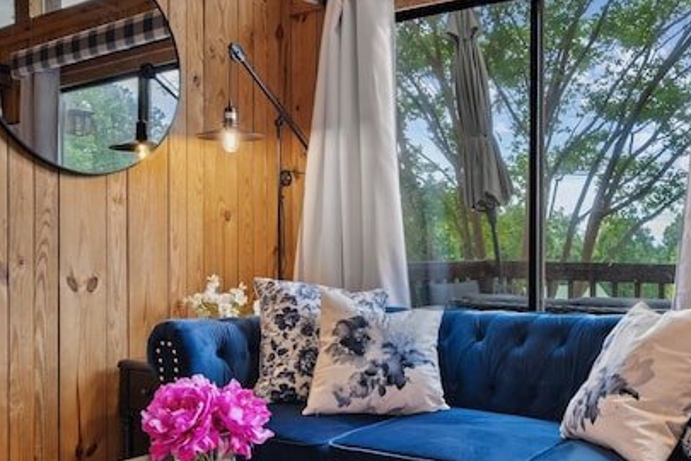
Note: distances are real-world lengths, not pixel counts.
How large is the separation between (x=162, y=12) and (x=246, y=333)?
1.40 metres

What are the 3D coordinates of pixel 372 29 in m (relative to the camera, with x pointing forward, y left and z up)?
(3.50, -0.12, 0.88)

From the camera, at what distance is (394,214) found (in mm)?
3413

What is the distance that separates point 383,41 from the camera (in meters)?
3.49

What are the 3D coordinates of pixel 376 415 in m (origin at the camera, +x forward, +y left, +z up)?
(2.60, -0.10, -0.62)

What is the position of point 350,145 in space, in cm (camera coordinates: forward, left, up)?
(355, -3, 37)

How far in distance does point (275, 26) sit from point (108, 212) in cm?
131

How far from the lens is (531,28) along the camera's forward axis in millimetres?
3271

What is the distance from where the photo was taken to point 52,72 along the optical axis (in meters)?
3.01

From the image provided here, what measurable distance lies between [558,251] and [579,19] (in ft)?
3.10

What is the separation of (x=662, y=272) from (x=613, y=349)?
853 millimetres

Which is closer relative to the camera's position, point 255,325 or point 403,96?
point 255,325

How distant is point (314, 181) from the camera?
3.62 m

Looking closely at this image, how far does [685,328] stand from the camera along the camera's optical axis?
2021 millimetres

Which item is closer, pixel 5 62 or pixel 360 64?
pixel 5 62

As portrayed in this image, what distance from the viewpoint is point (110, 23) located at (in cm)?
320

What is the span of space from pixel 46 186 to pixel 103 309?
1.69 ft

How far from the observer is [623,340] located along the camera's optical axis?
218cm

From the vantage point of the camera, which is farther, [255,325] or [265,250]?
[265,250]

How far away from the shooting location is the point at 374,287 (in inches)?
135

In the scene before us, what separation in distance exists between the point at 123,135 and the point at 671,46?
2.15 metres
